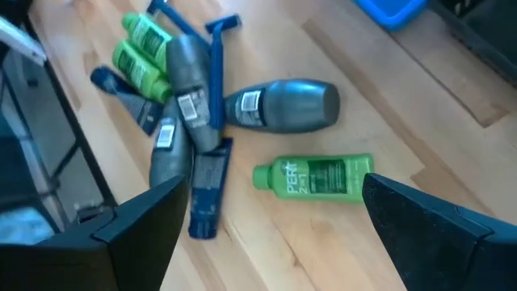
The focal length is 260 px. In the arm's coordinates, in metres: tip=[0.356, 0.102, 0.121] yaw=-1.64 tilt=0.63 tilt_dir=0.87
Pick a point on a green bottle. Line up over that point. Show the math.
Green bottle: at (314, 175)
Where the gripper would land: (340, 169)
Gap right in the picture ≈ -0.020 m
Gap up in the picture ≈ -0.006 m
Picture right, in the arm's axes = (cos(yaw), sin(yaw)) = (cos(-1.64), sin(-1.64)) = (-0.069, -0.998)
Picture up, in the arm's axes = (-sin(yaw), cos(yaw)) = (0.998, -0.069)
Move = gap right × picture right + gap up × picture up = -0.020 × (-0.069, -0.998) + (-0.006) × (0.998, -0.069) = (-0.005, 0.020) m
Target = tip + move = (0.356, 0.102) + (-0.005, 0.020) = (0.351, 0.122) m
Length of the move = √((-0.005)² + 0.020²) = 0.021 m
Already lined up (within 0.02 m)? 0.021 ≥ 0.02, so no
